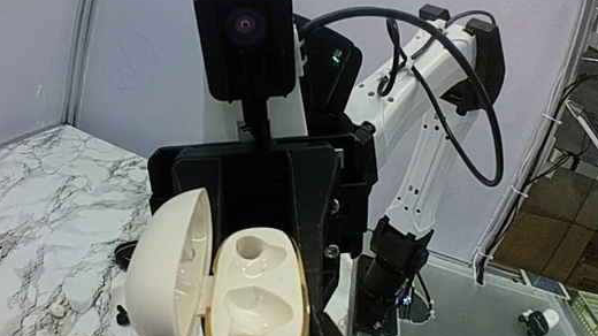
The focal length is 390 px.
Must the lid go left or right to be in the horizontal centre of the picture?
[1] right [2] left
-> 1
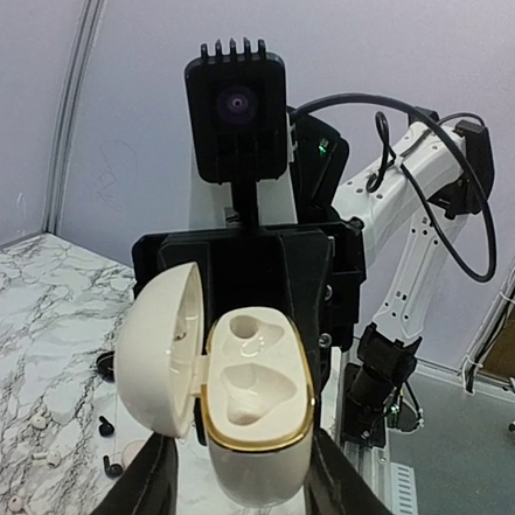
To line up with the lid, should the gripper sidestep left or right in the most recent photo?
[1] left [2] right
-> 1
